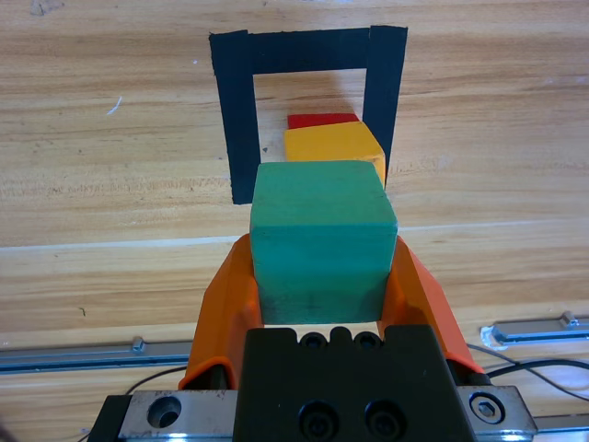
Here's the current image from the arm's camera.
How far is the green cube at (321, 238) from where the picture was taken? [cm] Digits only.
10.0
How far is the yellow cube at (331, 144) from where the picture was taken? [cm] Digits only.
15.5
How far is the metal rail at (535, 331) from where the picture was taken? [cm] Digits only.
32.2
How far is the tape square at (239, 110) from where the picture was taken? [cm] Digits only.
20.7
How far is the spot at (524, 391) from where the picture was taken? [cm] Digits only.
40.7
